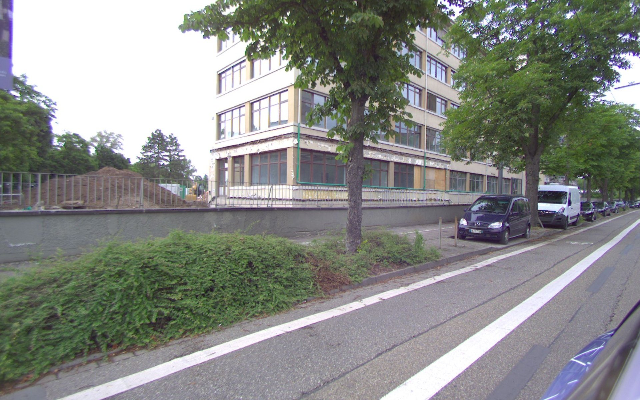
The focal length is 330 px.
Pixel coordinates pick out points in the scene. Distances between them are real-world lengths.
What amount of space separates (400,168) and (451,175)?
16073mm

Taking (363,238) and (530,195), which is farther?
(530,195)

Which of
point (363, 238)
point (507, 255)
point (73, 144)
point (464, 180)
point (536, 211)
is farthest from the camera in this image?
point (73, 144)

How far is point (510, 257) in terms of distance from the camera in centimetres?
879

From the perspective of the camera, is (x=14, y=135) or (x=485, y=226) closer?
(x=485, y=226)

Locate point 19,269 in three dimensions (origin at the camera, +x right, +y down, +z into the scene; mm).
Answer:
(-5402, 1282, 6037)

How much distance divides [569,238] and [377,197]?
55.0ft

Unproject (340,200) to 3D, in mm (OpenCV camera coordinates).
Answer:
(1934, 304, 26293)

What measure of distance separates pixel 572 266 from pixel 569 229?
43.5 ft

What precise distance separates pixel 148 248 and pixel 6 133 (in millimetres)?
30383

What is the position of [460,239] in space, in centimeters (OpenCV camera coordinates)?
(512, 148, 1167)

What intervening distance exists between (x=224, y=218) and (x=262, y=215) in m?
1.28

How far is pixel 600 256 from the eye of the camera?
871cm

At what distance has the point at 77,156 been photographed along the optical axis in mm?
68260

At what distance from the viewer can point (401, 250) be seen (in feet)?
25.4

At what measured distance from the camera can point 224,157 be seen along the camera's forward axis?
3004 centimetres

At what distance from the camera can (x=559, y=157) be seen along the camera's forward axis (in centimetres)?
2461

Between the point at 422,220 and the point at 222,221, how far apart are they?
11.2m

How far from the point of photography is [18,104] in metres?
25.8

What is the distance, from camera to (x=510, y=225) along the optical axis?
39.4ft

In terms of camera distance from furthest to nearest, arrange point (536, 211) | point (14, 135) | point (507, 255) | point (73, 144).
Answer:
1. point (73, 144)
2. point (14, 135)
3. point (536, 211)
4. point (507, 255)

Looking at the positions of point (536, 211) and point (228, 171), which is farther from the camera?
point (228, 171)

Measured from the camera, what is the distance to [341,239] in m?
8.36
